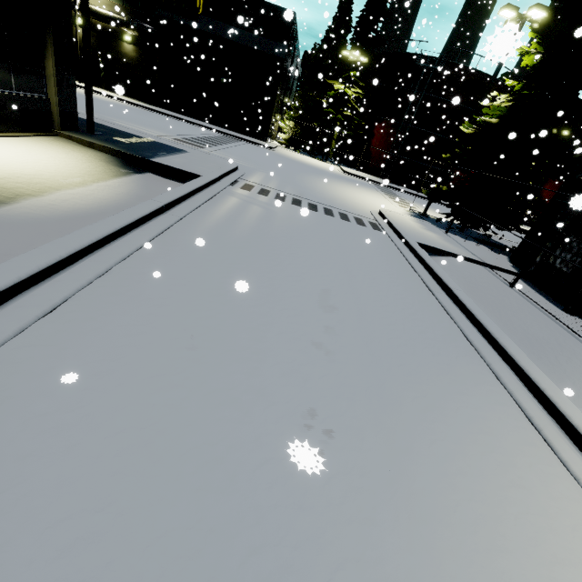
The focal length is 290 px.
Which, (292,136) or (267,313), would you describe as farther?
(292,136)

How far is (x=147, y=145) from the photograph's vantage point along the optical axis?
39.7ft

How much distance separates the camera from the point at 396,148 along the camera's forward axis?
110 ft

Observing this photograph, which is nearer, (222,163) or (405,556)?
(405,556)

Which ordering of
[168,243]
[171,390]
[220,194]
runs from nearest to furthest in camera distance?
[171,390] < [168,243] < [220,194]

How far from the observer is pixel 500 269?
11352 mm

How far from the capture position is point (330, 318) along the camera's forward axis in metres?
5.04

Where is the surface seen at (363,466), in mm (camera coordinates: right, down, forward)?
(713, 1726, 2869)

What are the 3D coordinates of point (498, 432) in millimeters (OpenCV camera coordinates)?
(2731, 1858, 3824)

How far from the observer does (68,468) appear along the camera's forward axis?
85.7 inches

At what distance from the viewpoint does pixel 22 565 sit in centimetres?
172

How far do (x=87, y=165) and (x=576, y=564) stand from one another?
1190cm

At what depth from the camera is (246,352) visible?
12.3ft

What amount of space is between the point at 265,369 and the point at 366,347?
5.92 feet

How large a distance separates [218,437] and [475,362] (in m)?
4.66

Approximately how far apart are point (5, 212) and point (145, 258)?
276 cm

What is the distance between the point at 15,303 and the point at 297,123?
37.0 metres

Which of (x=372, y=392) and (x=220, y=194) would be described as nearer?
(x=372, y=392)

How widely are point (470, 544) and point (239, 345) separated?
9.83 ft

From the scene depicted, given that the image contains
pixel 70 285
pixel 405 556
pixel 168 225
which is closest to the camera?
pixel 405 556

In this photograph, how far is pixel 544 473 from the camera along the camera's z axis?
346 centimetres

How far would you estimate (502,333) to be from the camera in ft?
19.1

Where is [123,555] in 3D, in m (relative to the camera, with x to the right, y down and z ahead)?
(-1.09, 1.71, 1.88)
